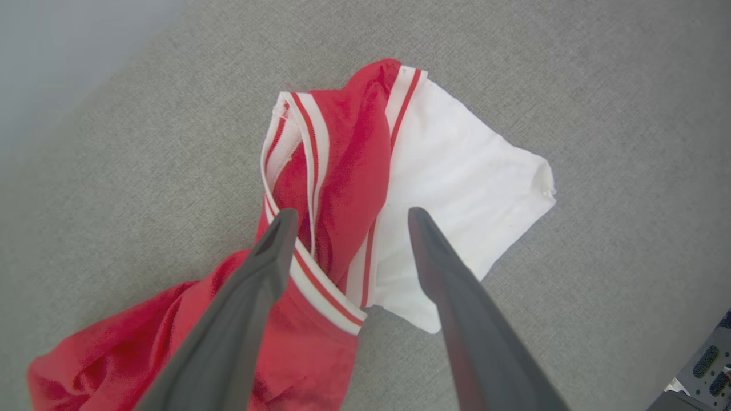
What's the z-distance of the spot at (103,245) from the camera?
0.204m.
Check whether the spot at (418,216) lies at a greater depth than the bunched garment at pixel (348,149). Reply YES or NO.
NO.
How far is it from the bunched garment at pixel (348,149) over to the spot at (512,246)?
0.132m.
